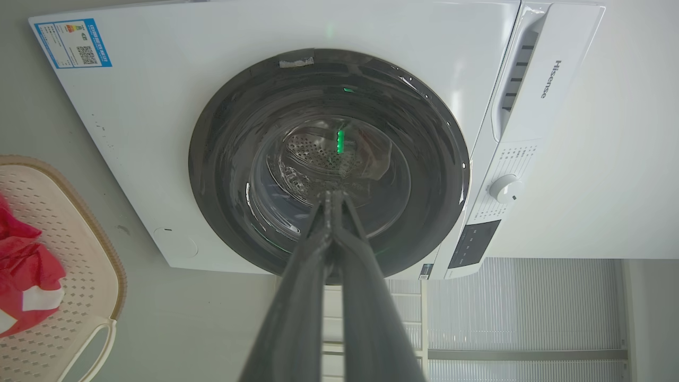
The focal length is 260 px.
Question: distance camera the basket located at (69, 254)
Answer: ~39.2 cm

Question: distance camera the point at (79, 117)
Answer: ~48.7 cm

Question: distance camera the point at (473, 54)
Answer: ~36.3 cm

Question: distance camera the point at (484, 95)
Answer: ~39.6 cm

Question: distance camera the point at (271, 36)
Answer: ~36.2 cm

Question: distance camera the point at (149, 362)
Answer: ~66.6 cm

